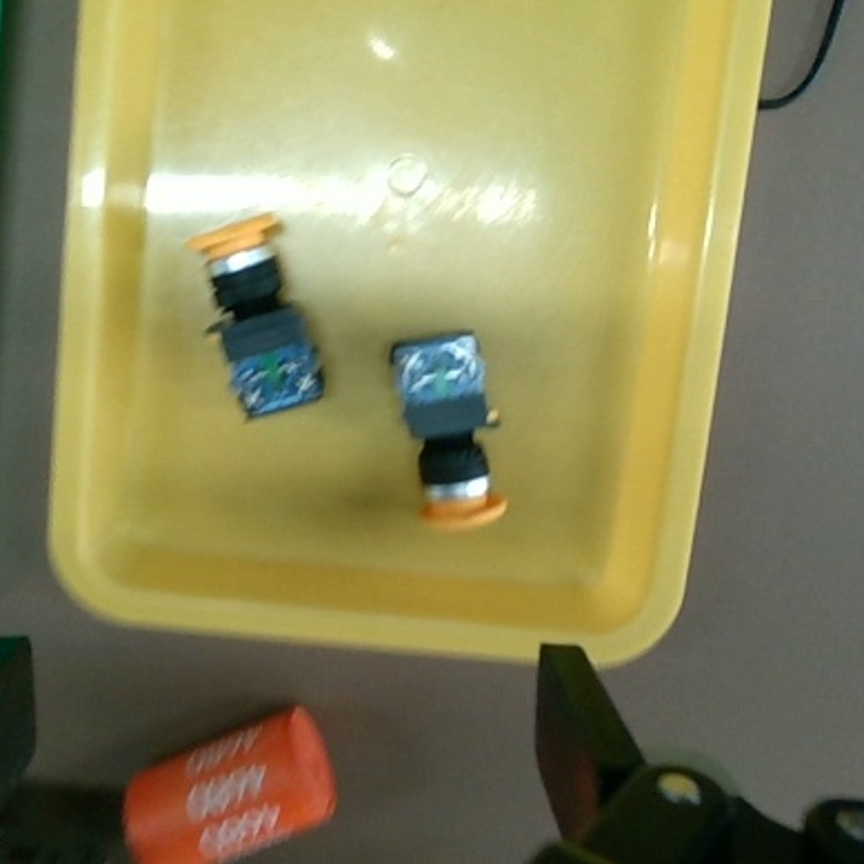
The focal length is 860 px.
What about the orange cylinder, within 20 cm of the jaw tips? Write 1 for yes and 0 for no.
0
